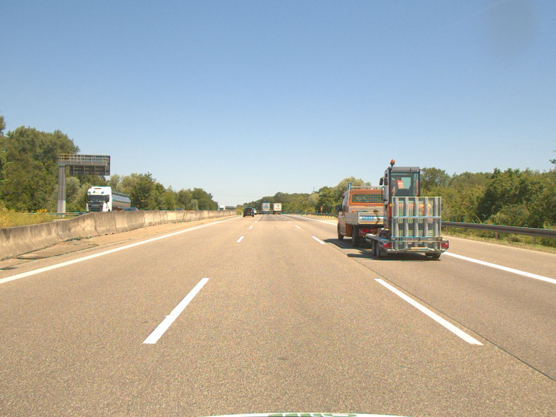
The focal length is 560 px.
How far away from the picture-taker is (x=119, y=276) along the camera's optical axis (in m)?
12.1

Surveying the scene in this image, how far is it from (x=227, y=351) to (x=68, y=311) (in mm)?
3192

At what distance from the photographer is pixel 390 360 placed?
222 inches

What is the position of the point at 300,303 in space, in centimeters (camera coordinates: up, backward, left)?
(-144, -895, -36)

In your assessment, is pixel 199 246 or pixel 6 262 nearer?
pixel 6 262

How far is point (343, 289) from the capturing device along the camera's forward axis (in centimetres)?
1052

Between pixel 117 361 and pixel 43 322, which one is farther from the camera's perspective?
pixel 43 322

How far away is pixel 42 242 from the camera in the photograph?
64.7 ft

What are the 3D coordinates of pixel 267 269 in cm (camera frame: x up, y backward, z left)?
(-144, -1384, 26)

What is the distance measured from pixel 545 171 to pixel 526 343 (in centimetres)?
2730

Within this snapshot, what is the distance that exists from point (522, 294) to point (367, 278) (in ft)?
10.5

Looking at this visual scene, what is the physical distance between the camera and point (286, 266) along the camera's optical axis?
14.5 metres

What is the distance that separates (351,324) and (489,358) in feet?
6.74

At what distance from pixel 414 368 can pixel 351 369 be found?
0.60 meters

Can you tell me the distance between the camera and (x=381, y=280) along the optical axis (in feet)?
38.6

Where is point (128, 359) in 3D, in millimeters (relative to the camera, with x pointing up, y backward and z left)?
(-1427, -5583, 1479)

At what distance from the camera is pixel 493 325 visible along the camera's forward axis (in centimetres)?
737

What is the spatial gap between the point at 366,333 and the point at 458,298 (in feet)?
11.0

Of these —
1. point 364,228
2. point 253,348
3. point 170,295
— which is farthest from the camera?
point 364,228

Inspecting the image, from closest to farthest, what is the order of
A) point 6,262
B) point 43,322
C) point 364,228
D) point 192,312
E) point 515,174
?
point 43,322 < point 192,312 < point 6,262 < point 364,228 < point 515,174

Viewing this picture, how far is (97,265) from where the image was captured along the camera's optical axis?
47.3 feet

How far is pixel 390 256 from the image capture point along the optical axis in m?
16.1

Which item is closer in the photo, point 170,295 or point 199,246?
point 170,295
